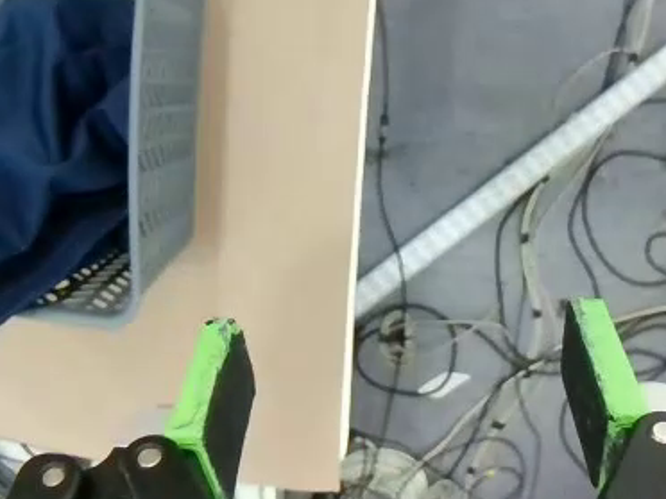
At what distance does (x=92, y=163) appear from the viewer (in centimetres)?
35.7

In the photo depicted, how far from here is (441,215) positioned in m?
1.372

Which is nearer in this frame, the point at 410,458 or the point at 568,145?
the point at 568,145

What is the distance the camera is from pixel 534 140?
131.1cm

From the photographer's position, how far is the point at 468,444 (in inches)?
58.87

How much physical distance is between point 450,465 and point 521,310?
429 millimetres

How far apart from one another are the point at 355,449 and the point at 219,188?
46.16 inches

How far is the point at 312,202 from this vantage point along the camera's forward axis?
45.4 centimetres

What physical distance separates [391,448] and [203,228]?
1.172 metres

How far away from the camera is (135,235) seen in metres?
0.338

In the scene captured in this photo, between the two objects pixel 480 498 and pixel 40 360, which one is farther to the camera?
pixel 480 498

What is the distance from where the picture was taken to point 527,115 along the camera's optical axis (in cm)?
130.0

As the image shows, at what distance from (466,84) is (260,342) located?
38.06 inches

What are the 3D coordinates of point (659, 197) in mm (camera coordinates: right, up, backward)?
(712, 107, -1311)

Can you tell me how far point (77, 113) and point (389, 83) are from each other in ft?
3.339

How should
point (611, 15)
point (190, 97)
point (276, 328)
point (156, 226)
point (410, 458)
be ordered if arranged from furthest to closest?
point (410, 458)
point (611, 15)
point (276, 328)
point (190, 97)
point (156, 226)

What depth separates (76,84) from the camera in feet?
1.189

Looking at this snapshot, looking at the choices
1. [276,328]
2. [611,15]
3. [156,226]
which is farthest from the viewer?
[611,15]

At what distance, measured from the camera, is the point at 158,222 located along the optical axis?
0.378 metres

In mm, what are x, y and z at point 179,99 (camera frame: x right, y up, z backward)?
(-99, 93, -403)

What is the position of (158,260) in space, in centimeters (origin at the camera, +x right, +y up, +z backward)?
(-10.5, -0.7, -38.5)

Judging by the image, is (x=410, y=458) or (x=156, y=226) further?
(x=410, y=458)

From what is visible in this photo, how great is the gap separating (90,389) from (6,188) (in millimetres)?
216
